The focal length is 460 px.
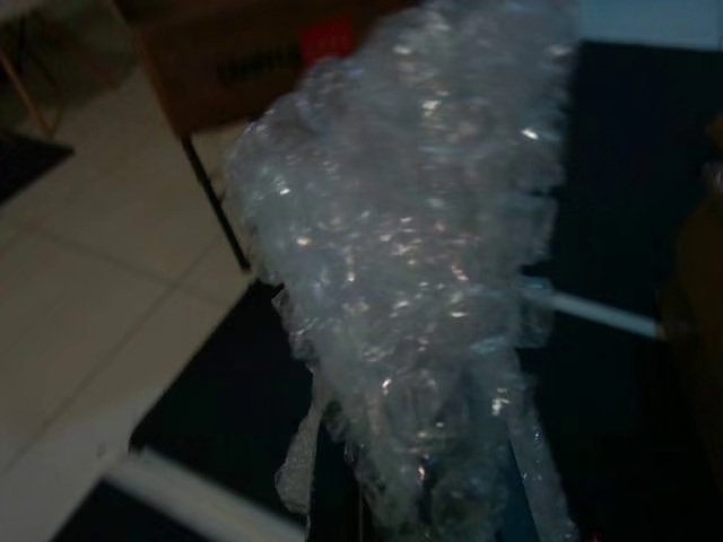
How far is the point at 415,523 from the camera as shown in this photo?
0.226ft

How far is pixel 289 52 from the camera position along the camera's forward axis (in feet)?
2.390

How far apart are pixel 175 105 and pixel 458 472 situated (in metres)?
0.756

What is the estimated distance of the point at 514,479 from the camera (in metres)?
0.071

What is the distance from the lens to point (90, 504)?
761 mm

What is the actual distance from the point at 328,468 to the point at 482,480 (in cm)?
2.4

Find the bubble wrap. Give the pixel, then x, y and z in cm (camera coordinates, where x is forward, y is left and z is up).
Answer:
[415, 258], at (7.6, -0.9, 0.2)

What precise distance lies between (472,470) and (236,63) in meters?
0.749

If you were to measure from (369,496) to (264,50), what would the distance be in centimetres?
75.2

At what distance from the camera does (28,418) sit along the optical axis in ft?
2.950

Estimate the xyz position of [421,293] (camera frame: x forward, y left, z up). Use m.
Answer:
(0.074, -0.010, -0.004)

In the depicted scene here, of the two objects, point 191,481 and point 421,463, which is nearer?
point 421,463

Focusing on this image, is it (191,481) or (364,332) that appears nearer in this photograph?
(364,332)

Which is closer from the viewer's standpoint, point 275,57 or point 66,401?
point 275,57

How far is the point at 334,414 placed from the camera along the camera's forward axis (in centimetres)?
7.4

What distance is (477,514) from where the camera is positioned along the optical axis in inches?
2.75

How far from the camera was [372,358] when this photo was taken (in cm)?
7.2

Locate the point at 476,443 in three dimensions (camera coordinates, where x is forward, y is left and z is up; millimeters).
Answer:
(70, -18, -27)
